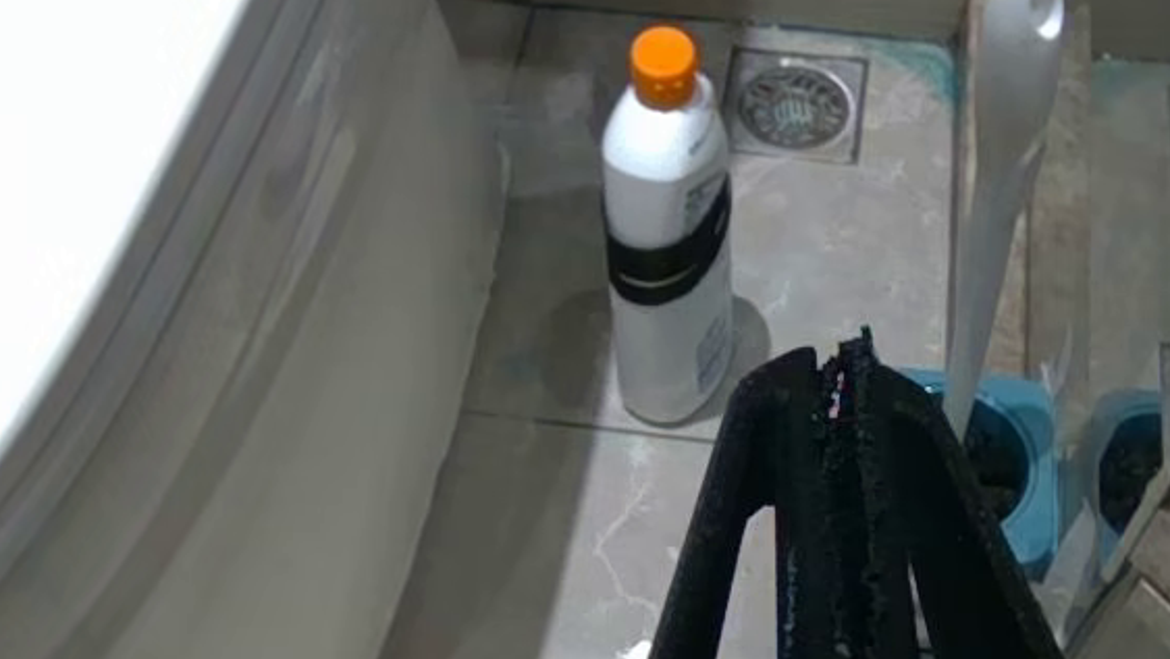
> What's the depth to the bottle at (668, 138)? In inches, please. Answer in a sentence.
Measured from the camera, the bottle at (668, 138) is 25.2 in away.
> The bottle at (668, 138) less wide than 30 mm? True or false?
False.
